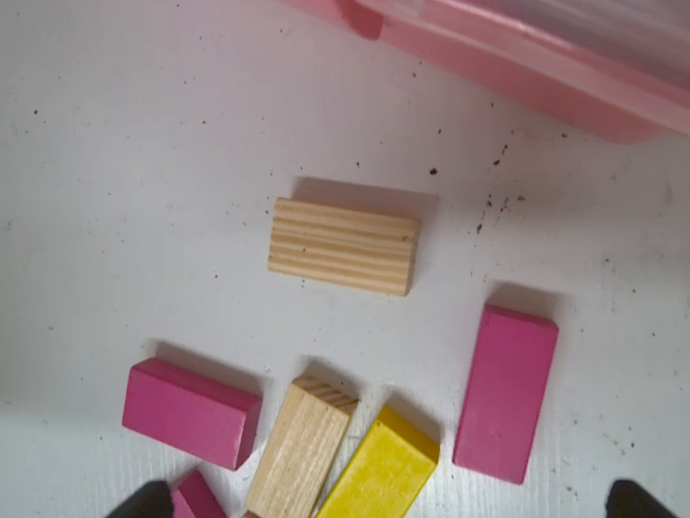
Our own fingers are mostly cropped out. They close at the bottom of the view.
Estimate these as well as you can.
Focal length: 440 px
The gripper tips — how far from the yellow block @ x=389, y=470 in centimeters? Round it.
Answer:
9 cm
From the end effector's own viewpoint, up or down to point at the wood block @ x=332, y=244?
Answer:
Up
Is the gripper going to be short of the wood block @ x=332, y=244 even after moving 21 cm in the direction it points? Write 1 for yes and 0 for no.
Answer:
0
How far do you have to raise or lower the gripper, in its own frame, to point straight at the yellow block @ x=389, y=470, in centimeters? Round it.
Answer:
Down by 7 cm
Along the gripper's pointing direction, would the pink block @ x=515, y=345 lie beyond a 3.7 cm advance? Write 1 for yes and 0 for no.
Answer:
1
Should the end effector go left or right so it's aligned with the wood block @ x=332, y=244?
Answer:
Left
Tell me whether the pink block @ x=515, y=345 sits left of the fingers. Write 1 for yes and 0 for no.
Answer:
0
